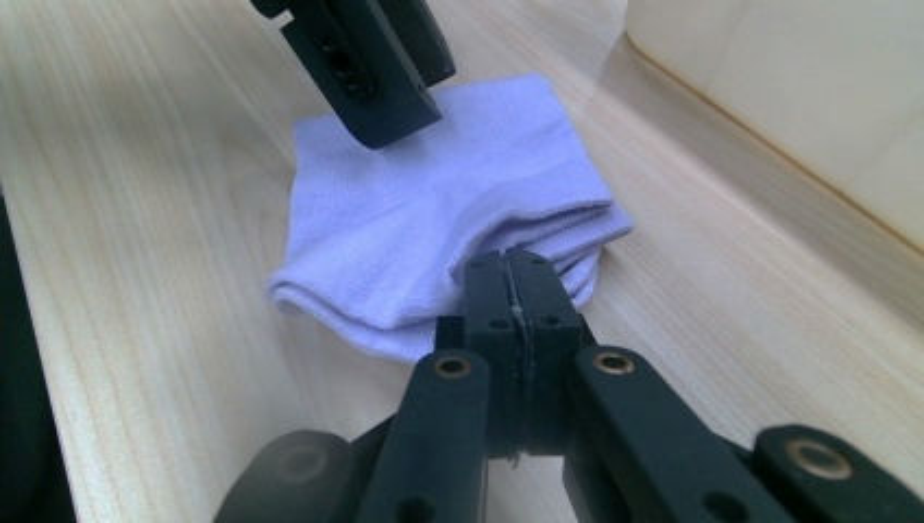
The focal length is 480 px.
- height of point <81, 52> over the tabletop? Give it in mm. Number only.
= 0
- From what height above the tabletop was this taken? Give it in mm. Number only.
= 125
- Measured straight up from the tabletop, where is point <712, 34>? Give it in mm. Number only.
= 26
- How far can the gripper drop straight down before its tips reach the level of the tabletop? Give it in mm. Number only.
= 25
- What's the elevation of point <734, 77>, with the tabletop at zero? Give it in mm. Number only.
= 17
